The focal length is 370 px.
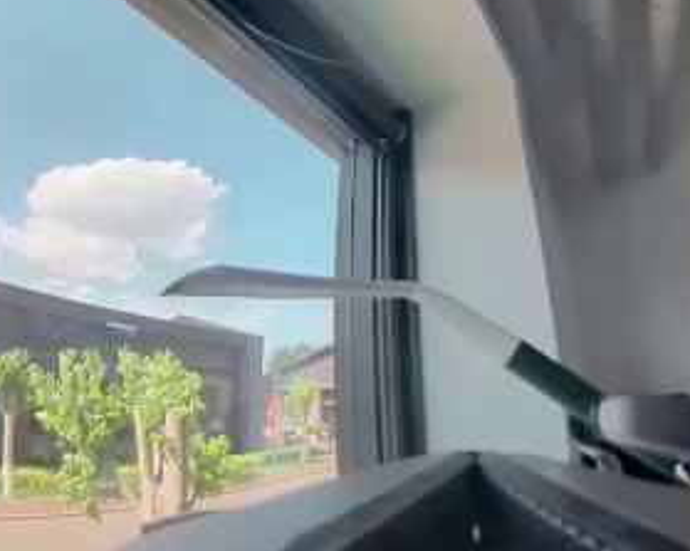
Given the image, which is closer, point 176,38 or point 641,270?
point 176,38

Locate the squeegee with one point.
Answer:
[369,292]

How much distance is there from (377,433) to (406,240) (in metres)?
0.371

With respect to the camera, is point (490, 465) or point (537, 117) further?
point (537, 117)

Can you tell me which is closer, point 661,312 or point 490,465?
point 490,465

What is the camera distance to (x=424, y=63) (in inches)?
27.25

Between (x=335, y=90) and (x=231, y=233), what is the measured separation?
308mm

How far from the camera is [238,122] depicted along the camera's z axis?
673 millimetres

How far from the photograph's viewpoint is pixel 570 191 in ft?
4.857

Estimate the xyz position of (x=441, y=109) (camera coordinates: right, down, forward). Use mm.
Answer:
(202, -376, 778)

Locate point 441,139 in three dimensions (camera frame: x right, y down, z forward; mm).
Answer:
(198, -296, 759)

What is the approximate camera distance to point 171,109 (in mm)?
565

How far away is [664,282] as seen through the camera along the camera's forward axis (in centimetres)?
114.5

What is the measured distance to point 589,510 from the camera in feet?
0.196

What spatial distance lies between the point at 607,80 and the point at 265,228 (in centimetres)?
106.3

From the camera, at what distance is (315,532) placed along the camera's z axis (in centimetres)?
6.8

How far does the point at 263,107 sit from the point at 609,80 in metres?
0.994

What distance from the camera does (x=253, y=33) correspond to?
1.669ft
